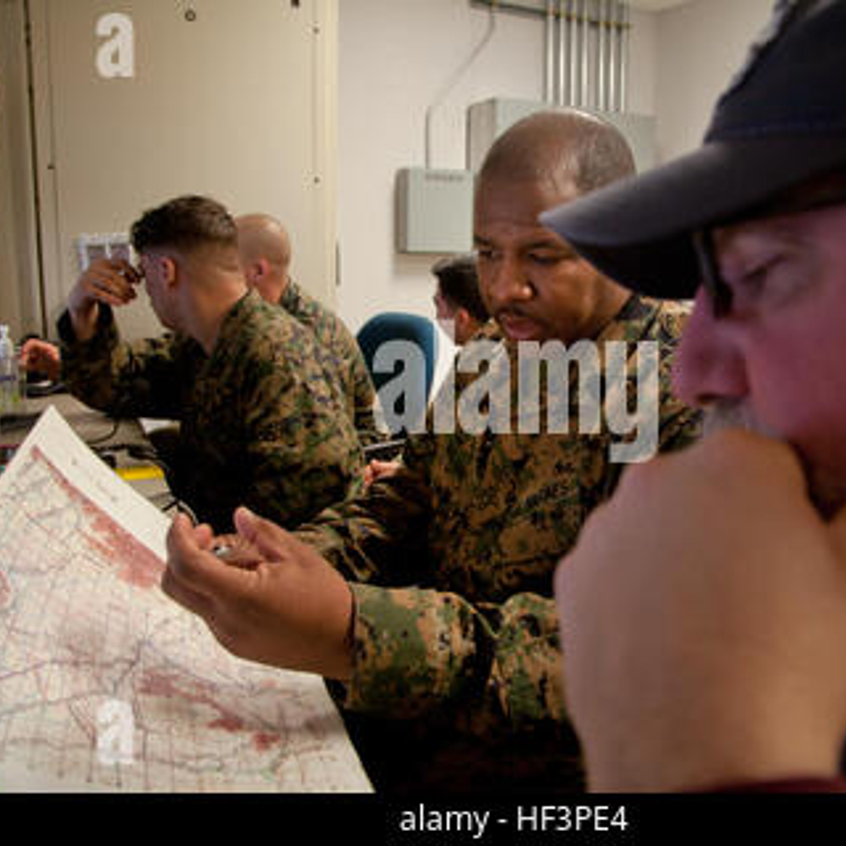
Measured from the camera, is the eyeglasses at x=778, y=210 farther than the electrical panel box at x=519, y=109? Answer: no
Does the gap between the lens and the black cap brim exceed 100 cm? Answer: no
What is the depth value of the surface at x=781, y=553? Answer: 44.4 cm
